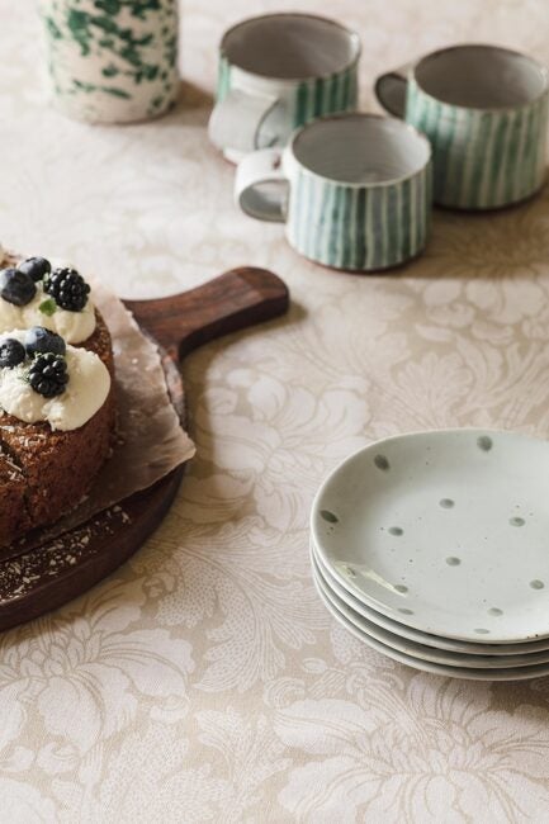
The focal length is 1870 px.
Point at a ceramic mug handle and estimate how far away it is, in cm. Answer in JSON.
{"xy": [265, 180], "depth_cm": 109.9}
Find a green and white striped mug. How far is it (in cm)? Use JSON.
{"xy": [344, 192], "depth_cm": 106.2}
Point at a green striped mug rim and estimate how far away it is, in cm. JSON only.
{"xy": [361, 117], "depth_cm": 112.0}
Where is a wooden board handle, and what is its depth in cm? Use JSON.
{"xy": [212, 309], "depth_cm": 107.0}
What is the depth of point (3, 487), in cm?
91.6
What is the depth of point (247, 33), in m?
1.190
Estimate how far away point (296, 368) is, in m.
1.054
